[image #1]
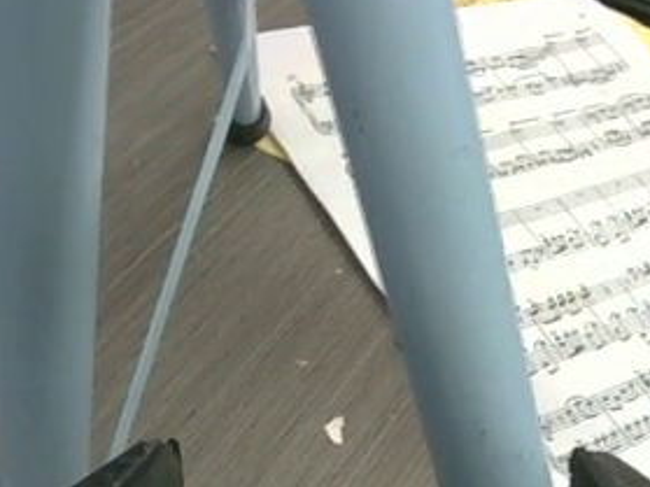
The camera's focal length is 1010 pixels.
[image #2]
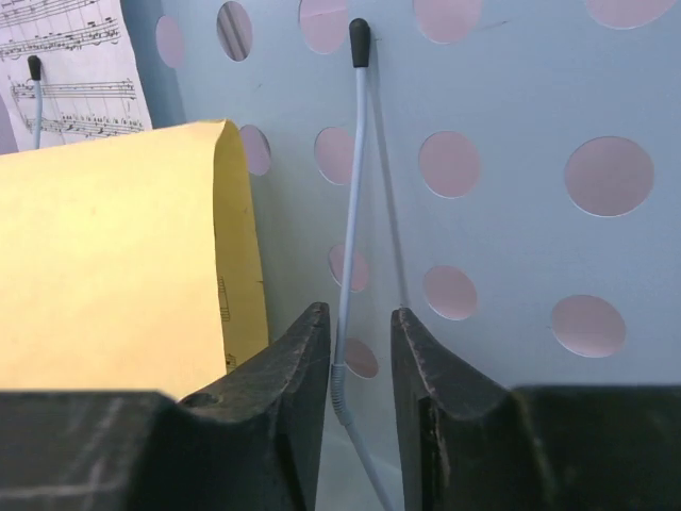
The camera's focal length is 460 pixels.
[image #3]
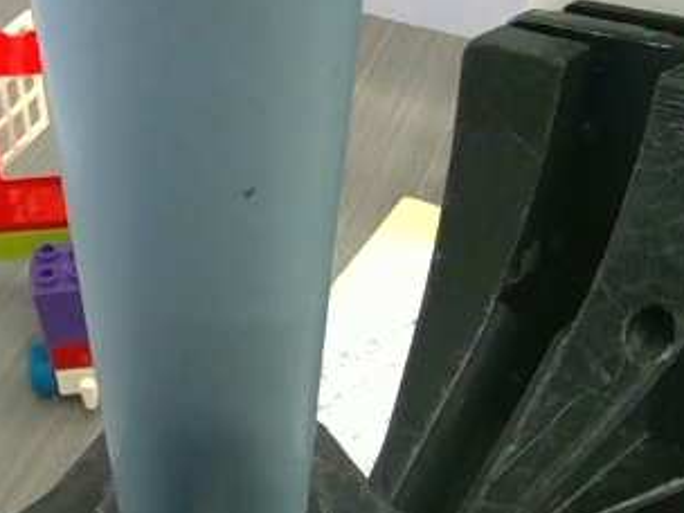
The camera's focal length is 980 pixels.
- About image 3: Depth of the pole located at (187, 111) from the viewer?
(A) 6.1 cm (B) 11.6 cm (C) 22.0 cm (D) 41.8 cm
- (A)
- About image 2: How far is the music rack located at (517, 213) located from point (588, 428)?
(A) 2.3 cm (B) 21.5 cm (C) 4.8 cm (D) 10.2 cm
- (D)
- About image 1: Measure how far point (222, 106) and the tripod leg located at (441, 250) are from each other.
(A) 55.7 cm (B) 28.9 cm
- (B)
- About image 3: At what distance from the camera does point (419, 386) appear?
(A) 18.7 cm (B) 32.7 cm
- (A)
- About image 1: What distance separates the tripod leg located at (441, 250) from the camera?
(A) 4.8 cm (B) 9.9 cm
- (B)
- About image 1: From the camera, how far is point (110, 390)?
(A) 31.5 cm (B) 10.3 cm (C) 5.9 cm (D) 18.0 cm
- (A)
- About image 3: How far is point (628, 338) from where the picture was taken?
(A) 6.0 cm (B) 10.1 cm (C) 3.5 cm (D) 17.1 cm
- (D)
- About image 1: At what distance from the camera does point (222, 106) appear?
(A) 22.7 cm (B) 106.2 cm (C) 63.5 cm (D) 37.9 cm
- (D)
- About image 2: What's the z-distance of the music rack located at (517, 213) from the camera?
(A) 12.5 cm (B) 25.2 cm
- (A)
